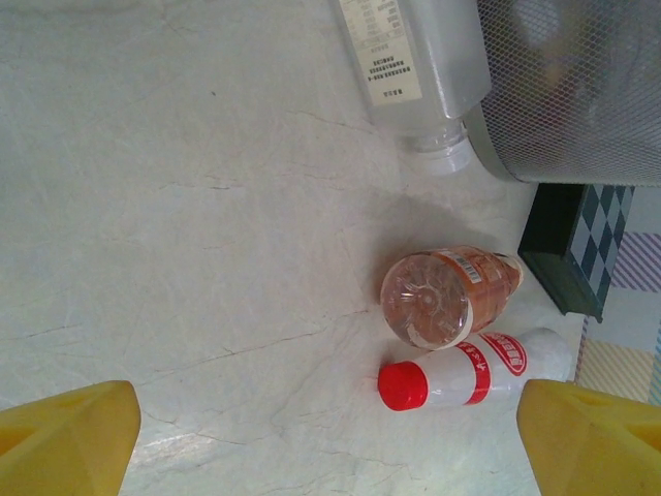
Measured at the fingertips, my distance to the white label near 375,25 is 18.0 cm.
The orange-brown bottle near 441,295 has a depth from the camera of 22.6 cm.
From the hand's current position, the orange-brown bottle near 441,295 is to the right.
